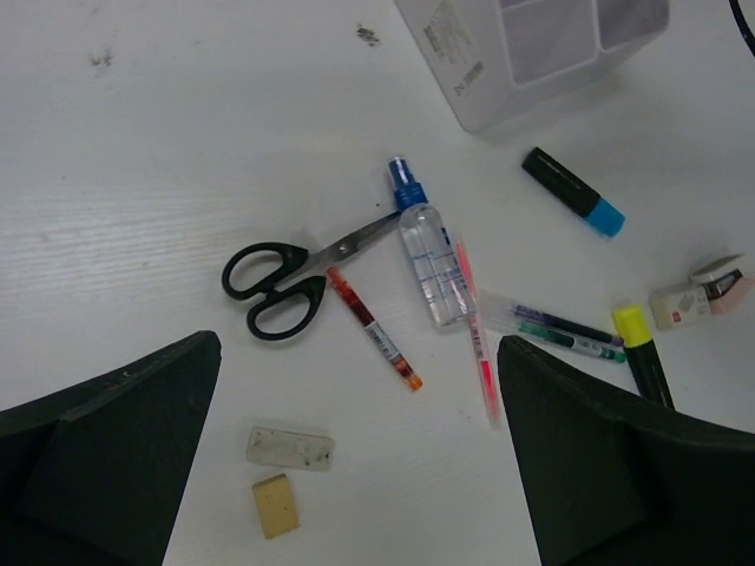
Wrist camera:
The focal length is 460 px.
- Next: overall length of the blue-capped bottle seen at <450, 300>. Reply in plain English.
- I'd guess 0.128 m.
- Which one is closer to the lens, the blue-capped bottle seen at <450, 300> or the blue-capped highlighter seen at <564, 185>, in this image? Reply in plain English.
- The blue-capped bottle is nearer.
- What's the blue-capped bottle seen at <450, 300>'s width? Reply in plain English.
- Around 0.031 m across.
